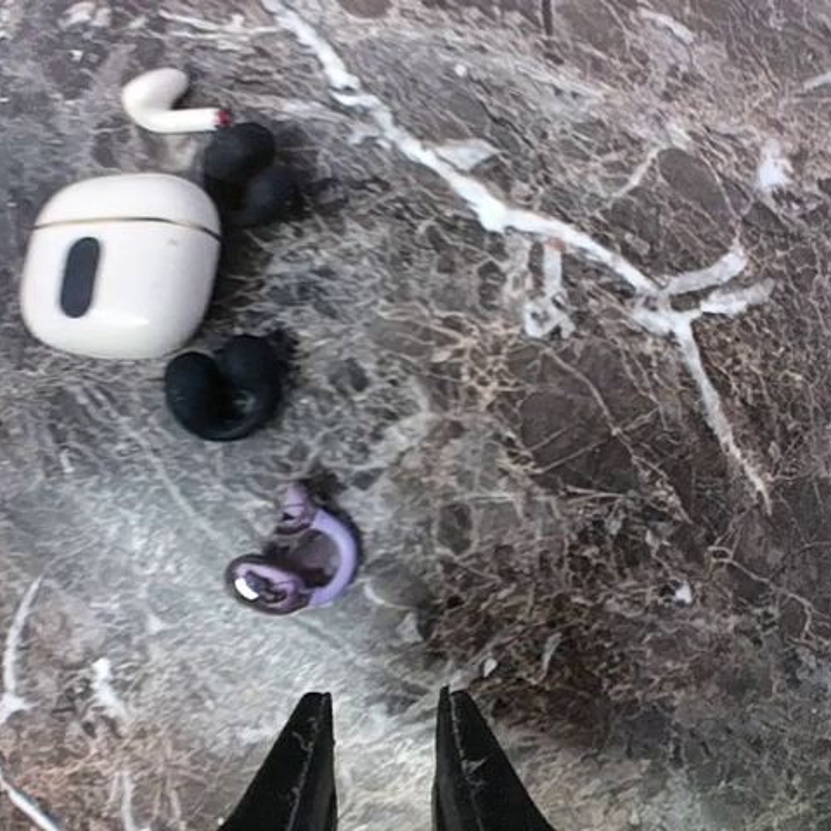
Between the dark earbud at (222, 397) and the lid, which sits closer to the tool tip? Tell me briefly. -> the dark earbud
